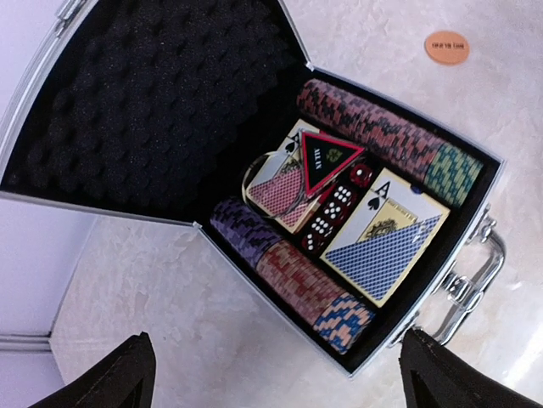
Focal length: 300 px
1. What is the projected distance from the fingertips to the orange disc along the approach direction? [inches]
~9.1 in.
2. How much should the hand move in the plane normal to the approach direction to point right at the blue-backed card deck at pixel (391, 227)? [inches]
Right 3.5 in, down 0.9 in.
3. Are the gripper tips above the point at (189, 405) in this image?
Yes.
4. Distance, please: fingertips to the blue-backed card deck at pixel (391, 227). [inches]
~6.1 in.
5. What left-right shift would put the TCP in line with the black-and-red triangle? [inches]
Right 1.8 in.
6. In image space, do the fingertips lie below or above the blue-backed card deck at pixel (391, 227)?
Below.
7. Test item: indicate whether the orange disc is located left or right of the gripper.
Right.
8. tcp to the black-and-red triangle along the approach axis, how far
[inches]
~7.0 in.
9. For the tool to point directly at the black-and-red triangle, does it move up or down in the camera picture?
Up.
